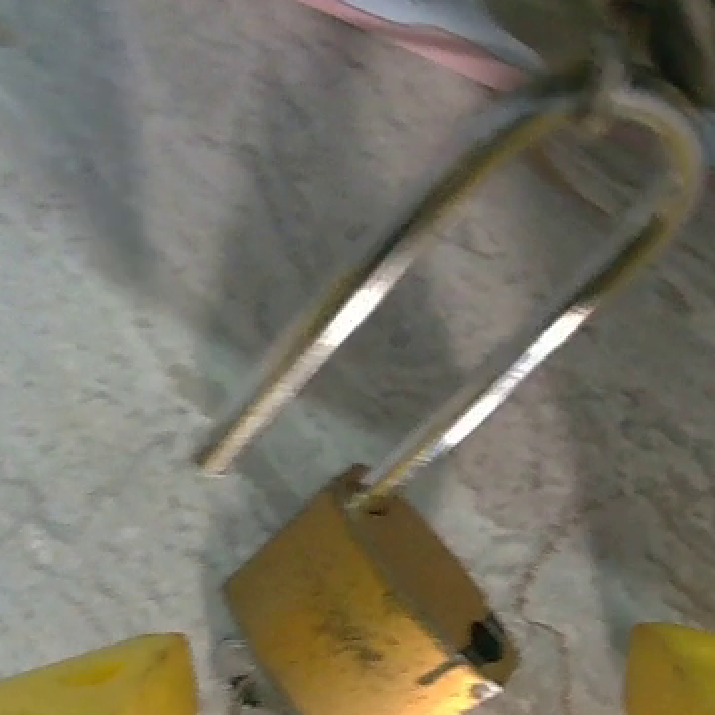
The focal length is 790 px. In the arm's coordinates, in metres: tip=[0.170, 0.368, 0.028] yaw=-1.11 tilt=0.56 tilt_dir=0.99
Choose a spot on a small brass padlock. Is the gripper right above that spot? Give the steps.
Small brass padlock: at (359, 623)
Spot straight below the gripper: (412, 669)
Error right in the picture ≈ -0.004 m
Error up in the picture ≈ 0.008 m
Picture right, in the arm's axes = (cos(yaw), sin(yaw)) = (cos(-1.11), sin(-1.11)) = (0.445, -0.896)
Picture up, in the arm's axes = (-sin(yaw), cos(yaw)) = (0.896, 0.445)
Move = error right · picture right + error up · picture up = -0.004 · (0.445, -0.896) + 0.008 · (0.896, 0.445) = (0.005, 0.007) m
Target = tip + move = (0.170, 0.368) + (0.005, 0.007) = (0.175, 0.375) m
Distance to move = √(0.005² + 0.007²) = 0.009 m
Lined up (within 0.02 m)? 0.009 < 0.02, so yes
